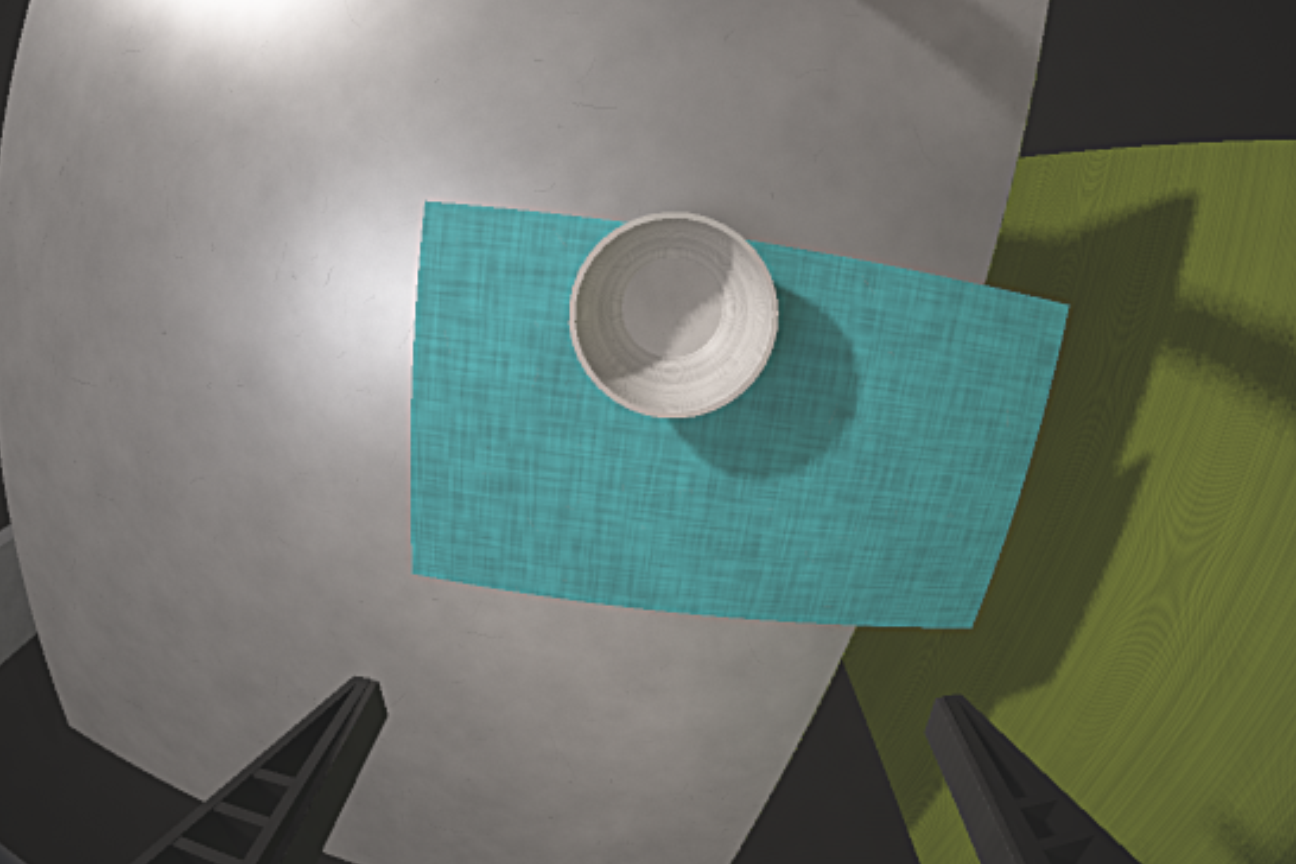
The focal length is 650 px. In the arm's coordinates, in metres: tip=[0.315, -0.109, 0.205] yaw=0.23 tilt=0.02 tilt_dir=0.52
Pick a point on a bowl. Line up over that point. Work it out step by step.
Bowl: at (672, 314)
Where the gripper would land: (655, 338)
Gap right in the picture ≈ 0.008 m
Gap up in the picture ≈ 0.013 m
Picture right, in the arm's axes = (cos(yaw), sin(yaw)) = (cos(0.23), sin(0.23)) = (0.974, 0.228)
Picture up, in the arm's axes = (-sin(yaw), cos(yaw)) = (-0.228, 0.974)
Move = gap right × picture right + gap up × picture up = 0.008 × (0.974, 0.228) + 0.013 × (-0.228, 0.974) = (0.005, 0.014) m
Goal = tip + move = (0.315, -0.109) + (0.005, 0.014) = (0.320, -0.095) m
Distance to move = √(0.005² + 0.014²) = 0.015 m
Lined up before the move (within 0.02 m)? 0.015 < 0.02, so yes
